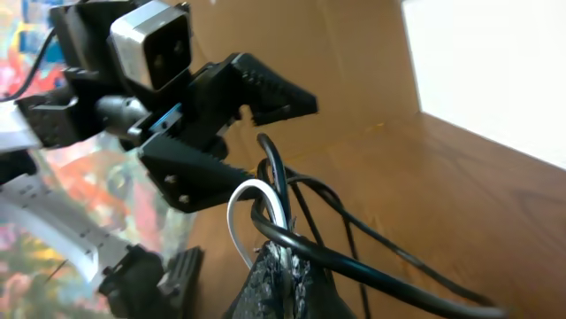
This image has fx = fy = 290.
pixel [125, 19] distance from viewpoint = 6.6 inches
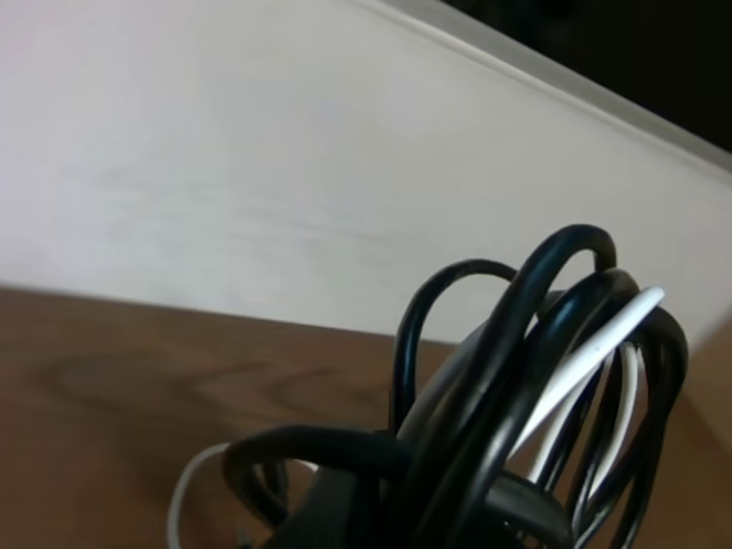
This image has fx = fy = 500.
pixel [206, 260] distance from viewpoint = 20.4 inches
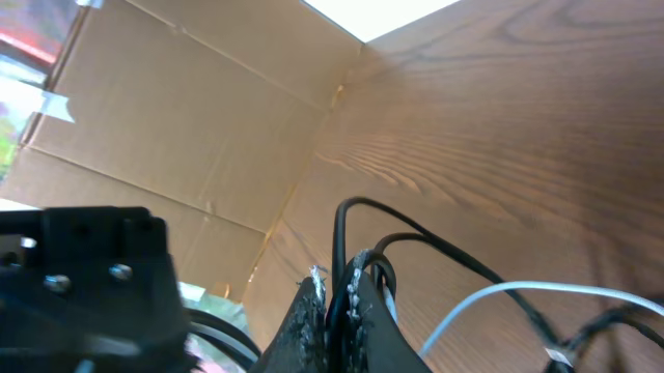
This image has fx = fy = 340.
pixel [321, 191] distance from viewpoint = 30.3 inches
